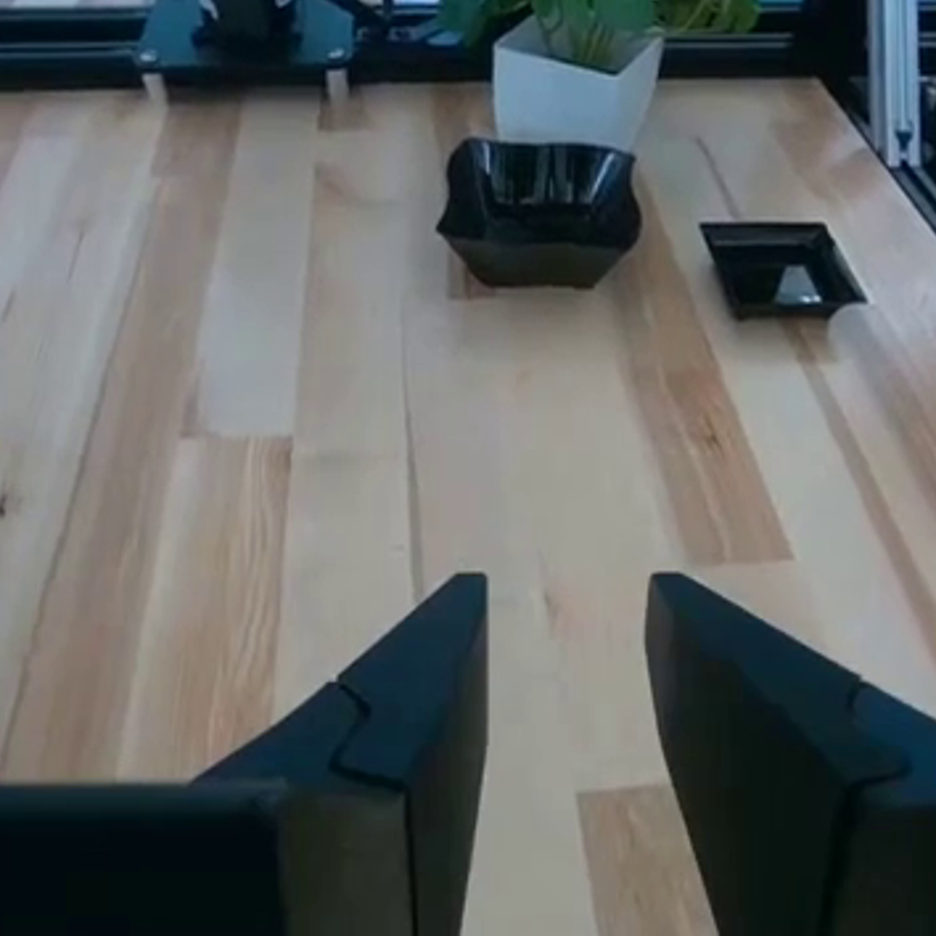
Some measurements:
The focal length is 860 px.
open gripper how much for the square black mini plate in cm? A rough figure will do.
6 centimetres
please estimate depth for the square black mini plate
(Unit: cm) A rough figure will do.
40 centimetres
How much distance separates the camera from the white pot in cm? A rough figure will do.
42 centimetres
